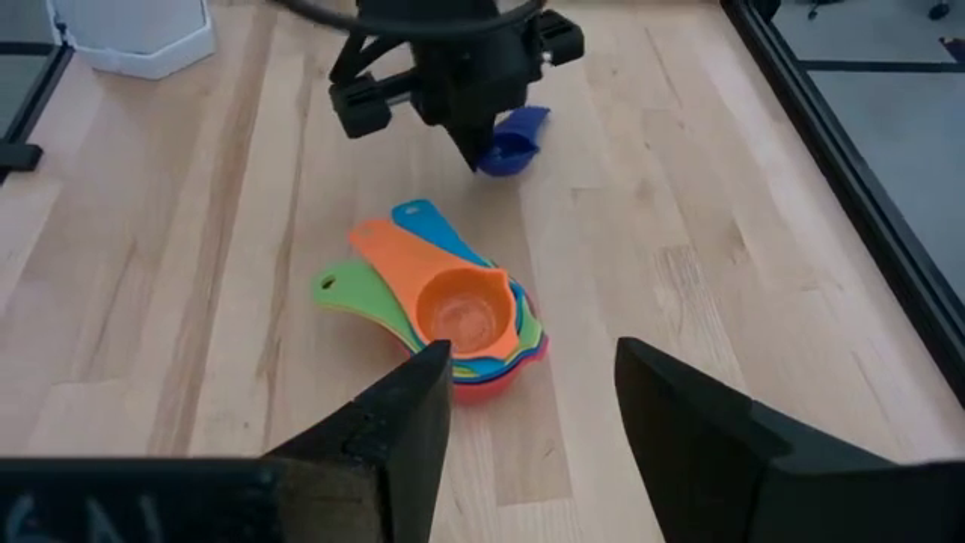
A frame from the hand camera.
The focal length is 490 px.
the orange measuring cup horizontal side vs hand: left
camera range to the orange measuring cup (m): 0.30
